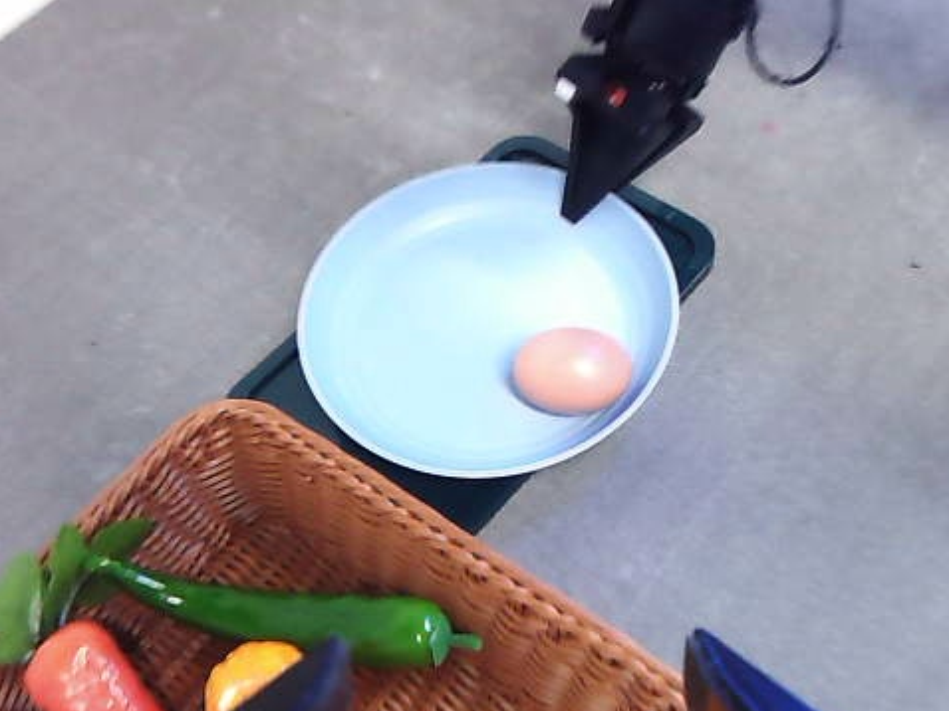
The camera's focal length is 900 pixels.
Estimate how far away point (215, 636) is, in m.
0.42
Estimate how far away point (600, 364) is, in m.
0.47
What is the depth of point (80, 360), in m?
0.54
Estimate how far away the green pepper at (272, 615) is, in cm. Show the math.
Physical size ≈ 15.6 cm
Edges: (139, 598), (480, 643)
Size in the image = sqrt((480 - 139)^2 + (643 - 598)^2) = 344 px
Depth = focal length * physical size / size in the image = 900 * 15.6 / 344 = 40.8 cm
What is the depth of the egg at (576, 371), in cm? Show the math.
Physical size ≈ 6.2 cm
Edges: (513, 371), (630, 371)
Size in the image = 630 - 513 = 117 px
Depth = focal length * physical size / size in the image = 900 * 6.2 / 117 = 47.7 cm
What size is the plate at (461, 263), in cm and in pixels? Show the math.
Physical size ≈ 20.6 cm
Edges: (298, 320), (677, 320)
Size in the image = 677 - 298 = 379 px
